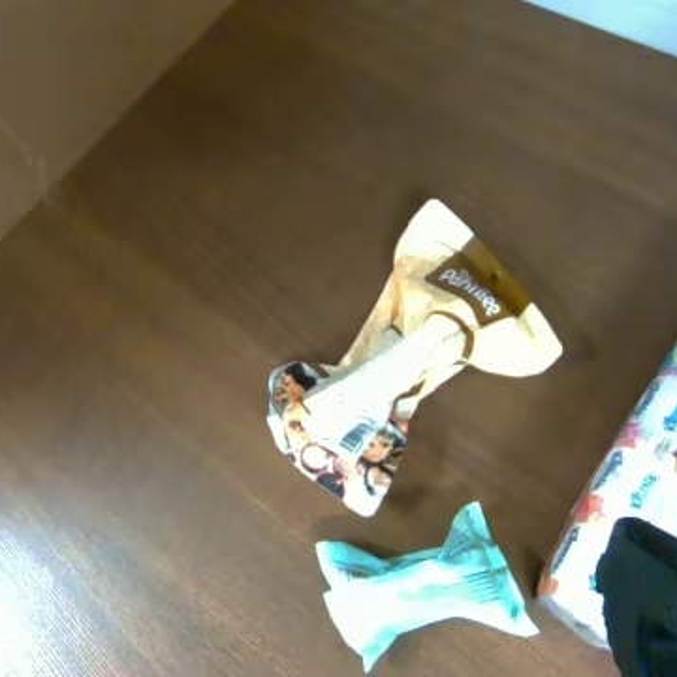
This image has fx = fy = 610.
Query: Of two statements, 'the wrapper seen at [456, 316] is left of the centre' and 'the wrapper is right of the centre', which is false, the second or the first?
Result: the first
Query: Which half of the photo, left or right, would you crop off to keep the wrapper?
Result: left
